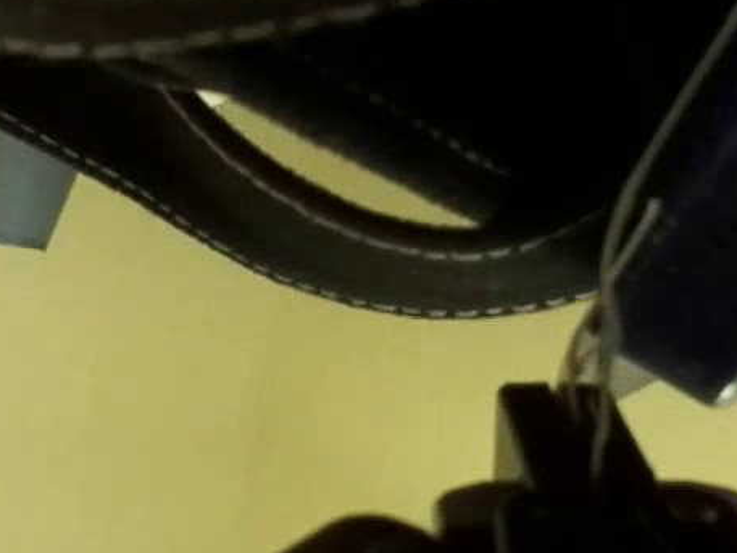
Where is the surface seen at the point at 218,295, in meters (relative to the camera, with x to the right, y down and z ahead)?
(-0.250, 0.033, 1.966)

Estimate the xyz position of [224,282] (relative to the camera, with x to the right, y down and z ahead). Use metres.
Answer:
(-0.241, 0.012, 1.977)

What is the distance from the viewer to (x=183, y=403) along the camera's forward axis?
1923 millimetres

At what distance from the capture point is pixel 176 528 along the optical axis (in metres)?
1.927

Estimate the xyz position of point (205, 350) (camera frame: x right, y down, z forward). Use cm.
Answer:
(-27.1, 12.4, 195.5)

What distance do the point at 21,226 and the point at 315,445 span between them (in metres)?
0.716

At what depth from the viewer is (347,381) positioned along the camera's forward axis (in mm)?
2011

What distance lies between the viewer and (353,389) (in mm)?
2003

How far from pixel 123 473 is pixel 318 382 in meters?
0.379

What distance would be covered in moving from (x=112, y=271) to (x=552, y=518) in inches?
67.71

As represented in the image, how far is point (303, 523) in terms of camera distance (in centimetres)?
202.2

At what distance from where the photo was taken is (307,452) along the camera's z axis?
6.673ft

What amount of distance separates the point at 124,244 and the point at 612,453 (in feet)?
5.624

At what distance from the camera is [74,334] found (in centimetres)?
175.2

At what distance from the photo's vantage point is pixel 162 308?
73.72 inches

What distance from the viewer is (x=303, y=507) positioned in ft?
6.644
